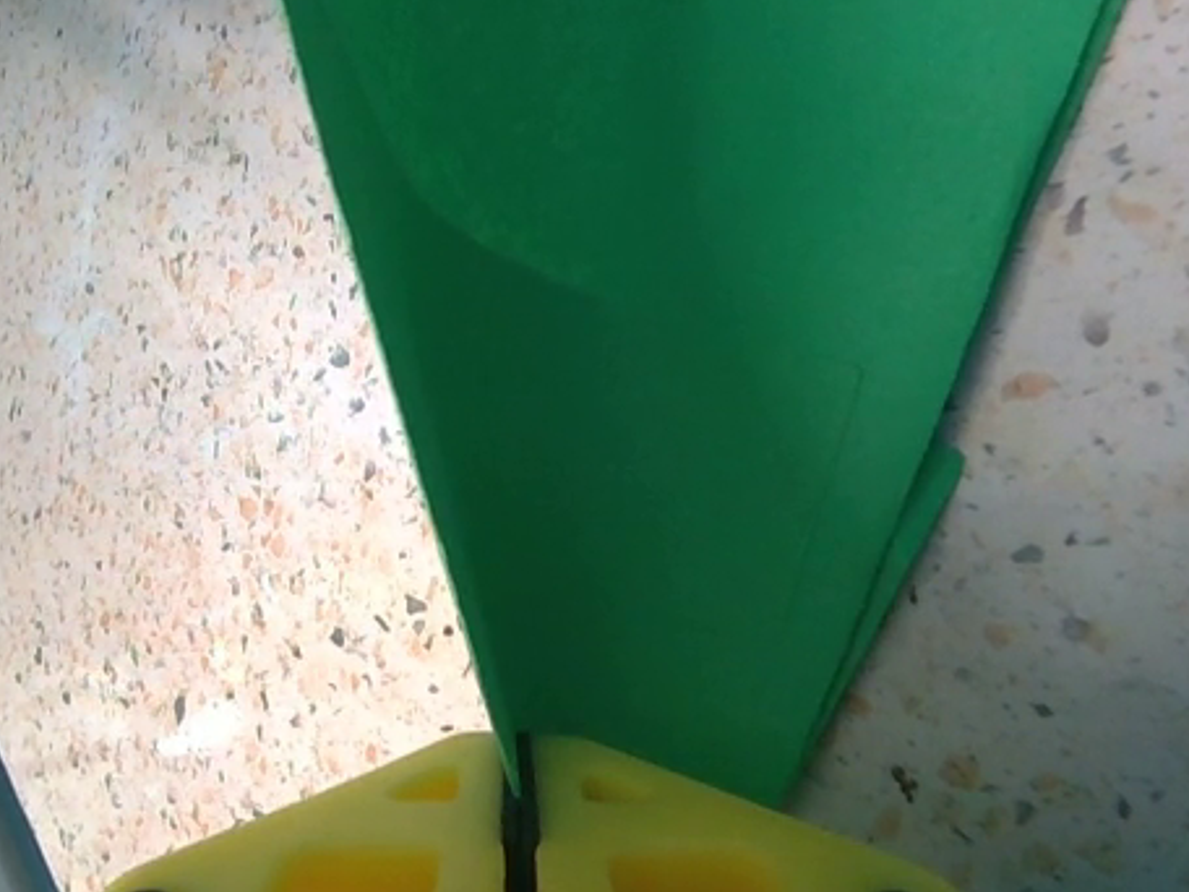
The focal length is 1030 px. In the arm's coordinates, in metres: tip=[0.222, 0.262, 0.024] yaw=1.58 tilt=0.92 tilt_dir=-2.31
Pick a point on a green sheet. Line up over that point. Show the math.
Green sheet: pixel (694, 69)
Where the gripper would land: (645, 752)
Gap right in the image: about 0.014 m
Gap up in the image: about 0.068 m
Image right, in the arm's axes = (cos(yaw), sin(yaw)) = (cos(1.58), sin(1.58)) = (-0.009, 1.000)
Image up, in the arm's axes = (-sin(yaw), cos(yaw)) = (-1.000, -0.009)
Move = gap right * image right + gap up * image up = 0.014 * (-0.009, 1.000) + 0.068 * (-1.000, -0.009) = (-0.068, 0.013) m
Goal = tip + move = (0.222, 0.262) + (-0.068, 0.013) = (0.154, 0.275) m
Length of the move = sqrt((-0.068)^2 + 0.013^2) = 0.069 m
Lined up already (within 0.02 m)? 0.069 >= 0.02, so no
